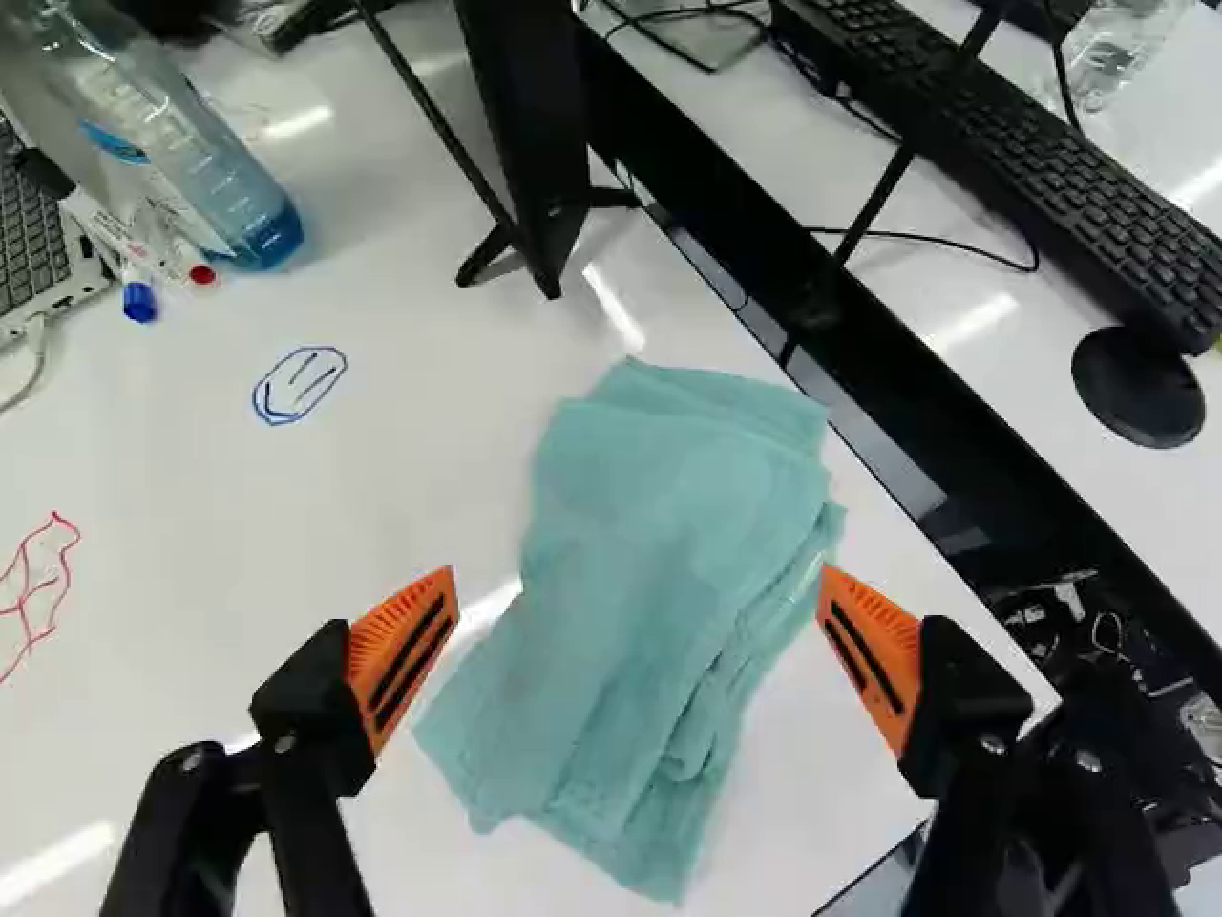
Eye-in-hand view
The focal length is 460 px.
Query: The green towel at x=684, y=530 vs the blue scribble: which is smaller in real life? Return JSON.
Result: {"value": "blue scribble"}
Query: The dark monitor stays put while the round black disc is moved to it. Is that move closer to the camera or farther from the camera? Return JSON.
Result: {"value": "closer"}
Query: Seen from the wrist camera, is moving the green towel at x=684, y=530 toward the round black disc a move to the right or to the left? Return JSON.
Result: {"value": "right"}
